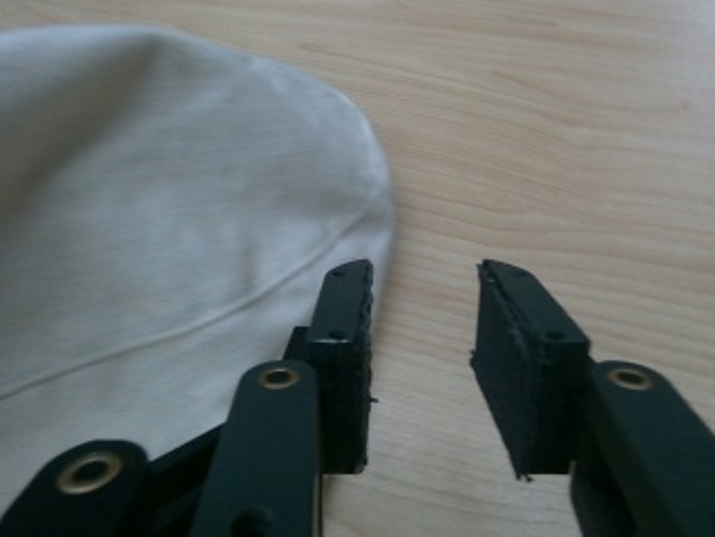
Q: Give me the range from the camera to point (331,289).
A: 93 millimeters
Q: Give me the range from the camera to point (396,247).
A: 200 millimeters
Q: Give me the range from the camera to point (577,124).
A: 231 millimeters
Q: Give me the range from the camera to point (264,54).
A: 291 millimeters
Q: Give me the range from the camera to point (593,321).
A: 172 millimeters
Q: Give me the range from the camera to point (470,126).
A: 238 millimeters
